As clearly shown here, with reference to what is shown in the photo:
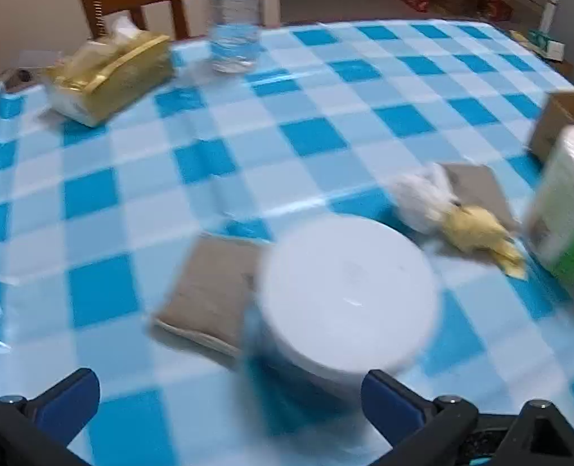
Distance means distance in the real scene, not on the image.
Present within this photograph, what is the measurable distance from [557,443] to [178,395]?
0.22 meters

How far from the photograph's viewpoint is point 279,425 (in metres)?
0.23

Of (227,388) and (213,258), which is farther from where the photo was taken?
(213,258)

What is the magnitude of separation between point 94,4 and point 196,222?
25.65 inches

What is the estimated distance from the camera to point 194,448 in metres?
0.22

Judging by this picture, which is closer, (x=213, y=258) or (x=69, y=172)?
(x=213, y=258)

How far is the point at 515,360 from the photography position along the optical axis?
26.5cm

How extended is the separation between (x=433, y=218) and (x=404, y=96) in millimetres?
225

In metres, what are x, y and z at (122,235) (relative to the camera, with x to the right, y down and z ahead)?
(-0.132, 0.001, 0.319)

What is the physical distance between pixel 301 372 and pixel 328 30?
0.55 m

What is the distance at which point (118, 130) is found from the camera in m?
0.41

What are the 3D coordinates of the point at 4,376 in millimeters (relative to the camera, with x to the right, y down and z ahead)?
(-194, 97, 230)

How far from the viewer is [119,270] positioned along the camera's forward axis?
29.8cm

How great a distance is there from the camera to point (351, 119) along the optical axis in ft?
1.42

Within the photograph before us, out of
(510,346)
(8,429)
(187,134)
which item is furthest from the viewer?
(187,134)

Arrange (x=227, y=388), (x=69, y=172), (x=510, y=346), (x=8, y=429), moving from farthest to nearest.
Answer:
(x=69, y=172), (x=510, y=346), (x=227, y=388), (x=8, y=429)

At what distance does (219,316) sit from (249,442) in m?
0.08

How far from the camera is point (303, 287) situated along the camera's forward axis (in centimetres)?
21.3

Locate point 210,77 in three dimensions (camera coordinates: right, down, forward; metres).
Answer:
(-0.088, -0.192, 0.482)

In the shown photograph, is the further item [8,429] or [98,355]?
[98,355]

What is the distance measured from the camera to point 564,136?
283 millimetres

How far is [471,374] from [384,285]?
110 millimetres

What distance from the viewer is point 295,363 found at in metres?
0.20
